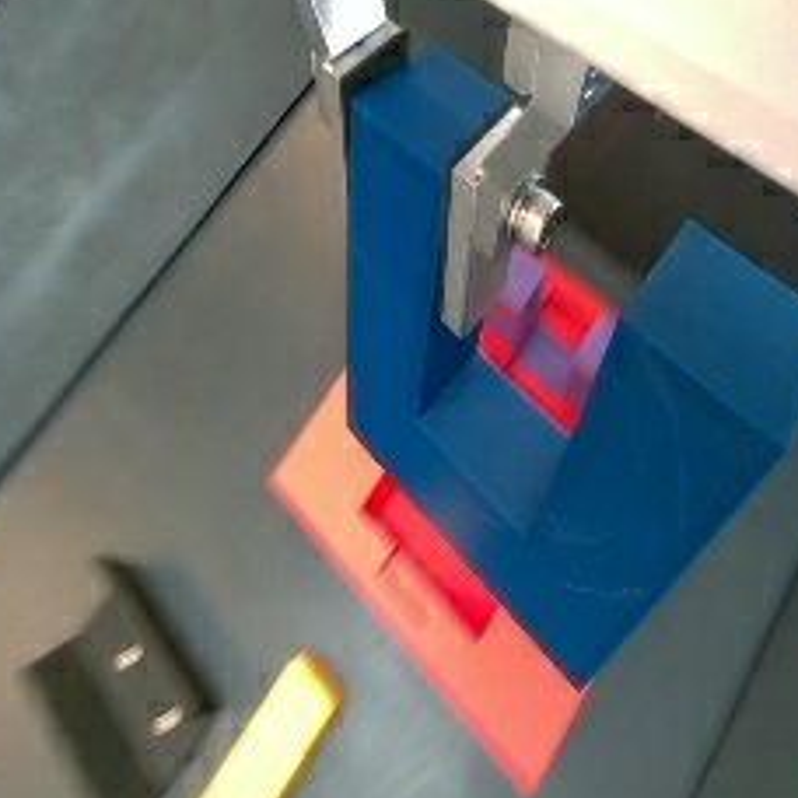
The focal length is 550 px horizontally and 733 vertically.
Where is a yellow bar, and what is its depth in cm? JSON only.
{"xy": [278, 743], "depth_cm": 36.6}
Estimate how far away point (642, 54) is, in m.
0.067
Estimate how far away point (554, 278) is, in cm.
41.7
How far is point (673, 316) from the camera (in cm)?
9.8
